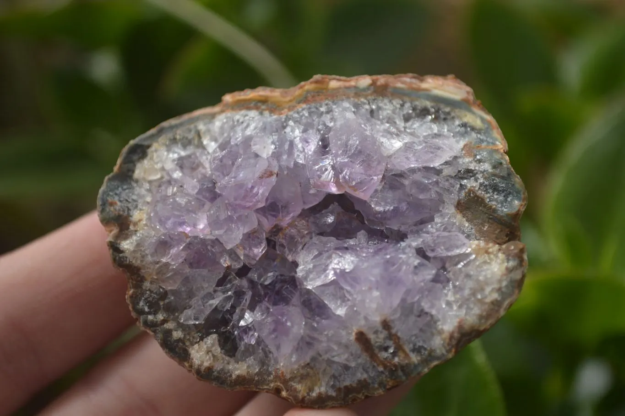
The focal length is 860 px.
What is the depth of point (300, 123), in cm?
11.8
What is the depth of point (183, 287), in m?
0.116
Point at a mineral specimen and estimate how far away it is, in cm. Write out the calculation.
Position in the image: (320, 234)
Endpoints: (114, 256), (520, 212)
Apparent size = √((520 − 114)² + (256 − 212)²) = 408 px
Physical size ≈ 5.4 cm
Distance from the camera = focal length × physical size ÷ apparent size = 860 × 5.4 ÷ 408 = 11.4 cm
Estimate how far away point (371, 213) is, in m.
0.114
